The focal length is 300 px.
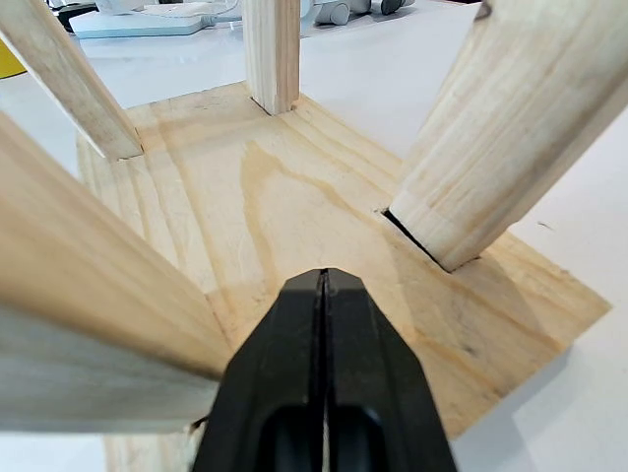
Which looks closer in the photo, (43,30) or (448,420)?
(448,420)

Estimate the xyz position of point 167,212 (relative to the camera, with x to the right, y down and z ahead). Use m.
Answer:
(-0.068, -0.011, 0.141)

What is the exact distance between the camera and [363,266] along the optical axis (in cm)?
11.2

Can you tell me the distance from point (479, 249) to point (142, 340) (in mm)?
102

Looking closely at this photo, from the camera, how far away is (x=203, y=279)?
0.363ft

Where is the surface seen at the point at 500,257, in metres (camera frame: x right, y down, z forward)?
(0.071, 0.008, 0.112)

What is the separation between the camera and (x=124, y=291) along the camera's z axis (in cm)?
6.1

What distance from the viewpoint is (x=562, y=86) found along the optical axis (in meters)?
0.07

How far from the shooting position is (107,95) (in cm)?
16.8

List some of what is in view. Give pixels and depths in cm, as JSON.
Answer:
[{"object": "seat board", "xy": [294, 187], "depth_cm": 15.0}, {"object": "slotted leg", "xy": [521, 117], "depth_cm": 8.3}]

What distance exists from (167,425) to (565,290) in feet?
0.44

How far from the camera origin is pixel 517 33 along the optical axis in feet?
0.26

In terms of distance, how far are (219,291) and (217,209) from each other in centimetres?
4.8

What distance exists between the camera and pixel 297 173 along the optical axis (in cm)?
15.8

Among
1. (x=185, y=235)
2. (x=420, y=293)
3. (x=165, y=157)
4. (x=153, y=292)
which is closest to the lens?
(x=153, y=292)

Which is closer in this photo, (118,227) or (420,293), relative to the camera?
(118,227)

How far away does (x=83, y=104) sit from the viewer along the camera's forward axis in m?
0.16

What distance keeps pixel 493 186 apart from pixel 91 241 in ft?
0.34
